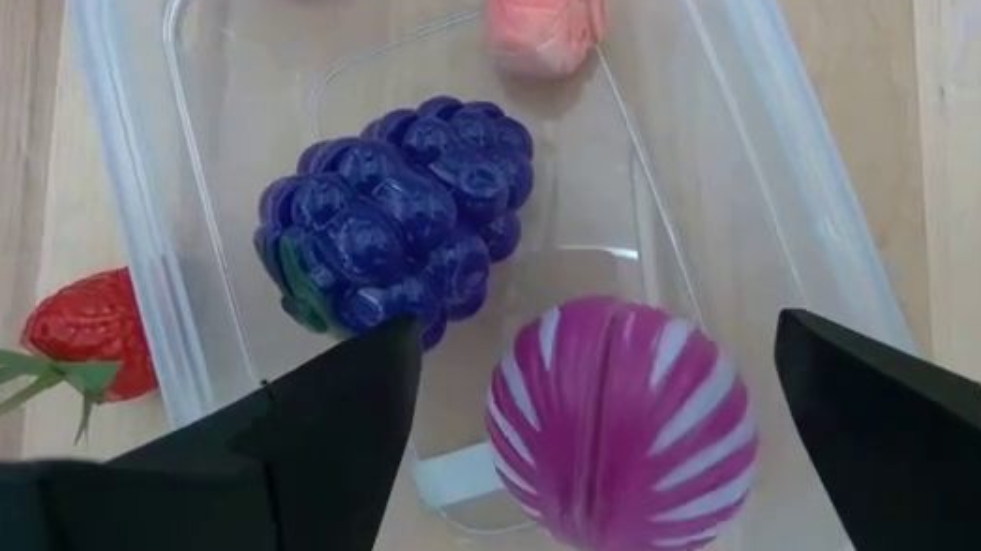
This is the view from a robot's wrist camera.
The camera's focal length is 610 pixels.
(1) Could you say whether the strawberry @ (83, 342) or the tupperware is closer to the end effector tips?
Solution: The tupperware
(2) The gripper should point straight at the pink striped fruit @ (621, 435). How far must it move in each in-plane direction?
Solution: Right by 4 mm, down by 16 mm
